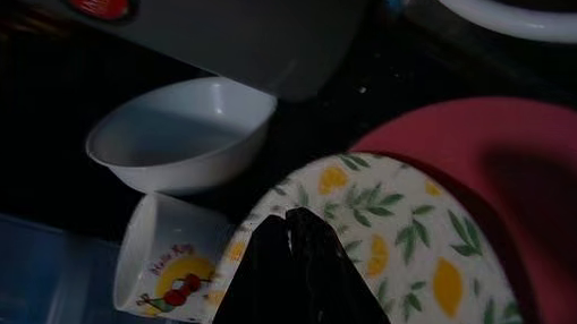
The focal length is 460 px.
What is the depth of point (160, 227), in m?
0.30
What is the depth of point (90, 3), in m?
0.26
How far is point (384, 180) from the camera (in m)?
0.20
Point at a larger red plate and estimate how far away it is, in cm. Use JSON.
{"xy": [546, 193], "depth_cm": 14.0}
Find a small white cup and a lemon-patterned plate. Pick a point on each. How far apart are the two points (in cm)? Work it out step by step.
Small white cup: at (167, 265), depth ~ 29.5 cm
Lemon-patterned plate: at (422, 284), depth ~ 17.2 cm
Offset in the image plane ~ 12.2 cm
Depth offset = 29.5 - 17.2 = 12.3 cm
Total distance = sqrt(offset in the image plane**2 + depth offset**2) = sqrt(12.2**2 + 12.3**2) = 17.3 cm
